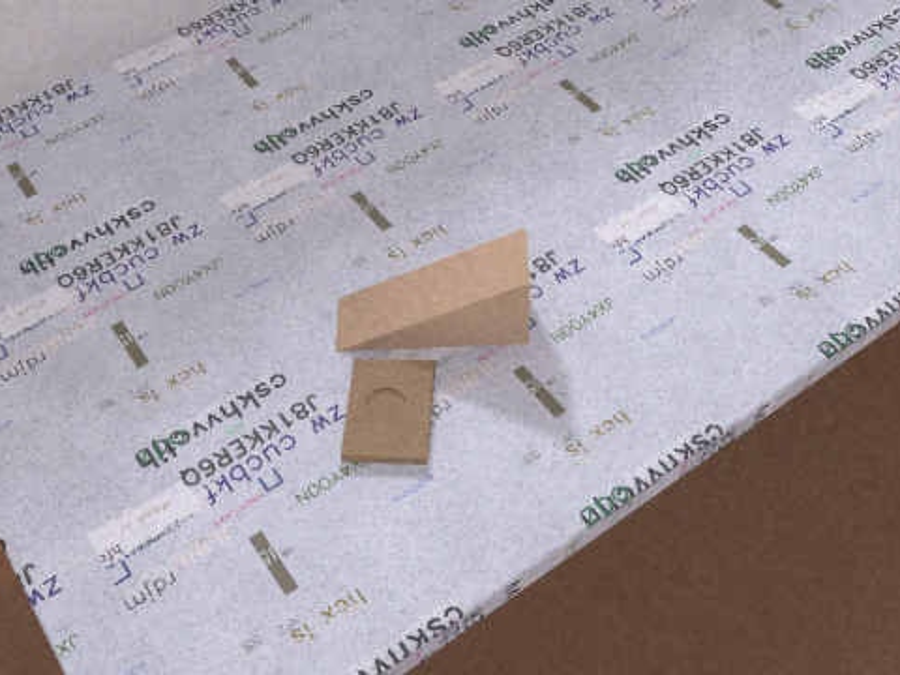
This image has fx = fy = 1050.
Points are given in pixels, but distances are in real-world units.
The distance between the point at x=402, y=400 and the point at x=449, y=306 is 3 inches.
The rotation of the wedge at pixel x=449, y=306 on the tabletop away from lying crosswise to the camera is 1°.
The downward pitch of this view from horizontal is 54°.
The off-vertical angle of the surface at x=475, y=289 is 64°.
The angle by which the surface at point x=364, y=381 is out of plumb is 89°.
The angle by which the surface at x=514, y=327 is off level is 90°.
